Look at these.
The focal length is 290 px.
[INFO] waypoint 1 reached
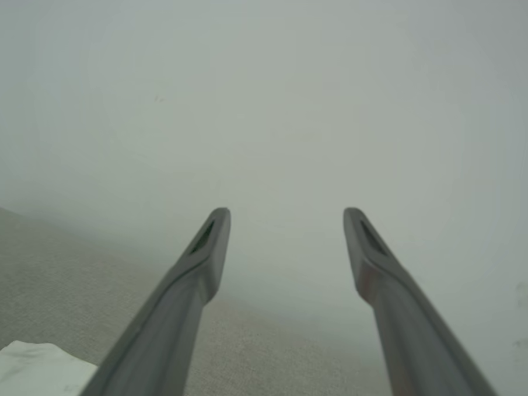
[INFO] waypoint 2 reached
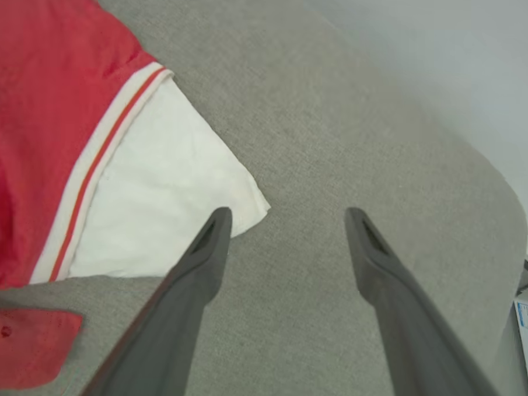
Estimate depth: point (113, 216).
7.5 inches.

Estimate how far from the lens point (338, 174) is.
9.7 inches.

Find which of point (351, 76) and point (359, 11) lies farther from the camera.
Point (359, 11).

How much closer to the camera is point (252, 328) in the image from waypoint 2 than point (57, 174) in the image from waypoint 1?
19.1 inches.

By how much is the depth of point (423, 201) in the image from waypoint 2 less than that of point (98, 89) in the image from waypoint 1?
13.1 inches.

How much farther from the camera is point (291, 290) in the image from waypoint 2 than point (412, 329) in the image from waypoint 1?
6.5 inches.

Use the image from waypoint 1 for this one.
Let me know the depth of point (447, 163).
16.5 inches.

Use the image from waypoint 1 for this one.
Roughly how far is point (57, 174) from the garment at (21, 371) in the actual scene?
22.1 inches.

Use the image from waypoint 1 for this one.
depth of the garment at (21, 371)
10.2 inches.

